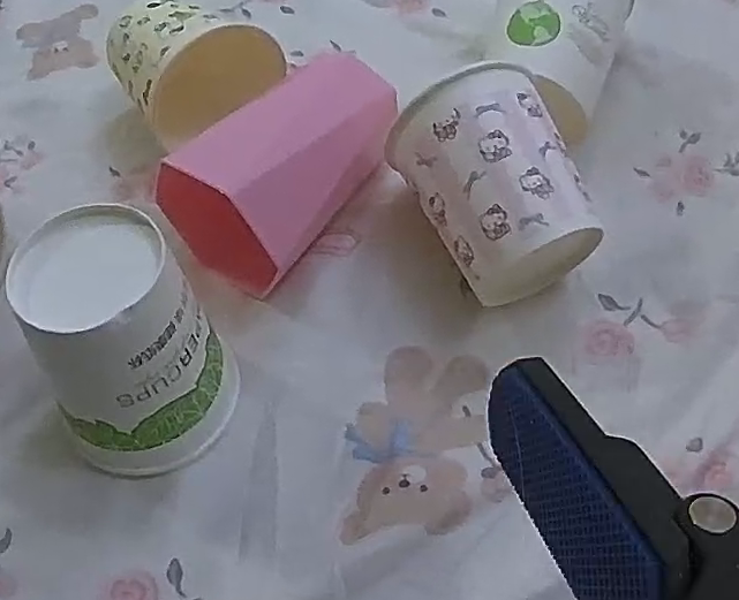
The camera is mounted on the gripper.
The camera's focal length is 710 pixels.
The camera is separated from the point at (103, 433) by 9.0 inches.
From where the picture was taken, the point at (115, 464) is about 9.6 inches away.
Along the optical axis, the point at (338, 63) is offset behind the point at (38, 490) by 1.7 inches.
The point at (528, 253) has a depth from the camera of 9.3 inches.
In this image, the depth of the point at (504, 74) is roughly 10.1 inches.
By my estimate, the point at (323, 372) is 10.6 inches from the camera.
The actual distance between the point at (338, 63) and the point at (115, 464) is close to 7.3 inches.
The 3D distance between the point at (504, 74) and the point at (38, 490) comes to 9.3 inches.
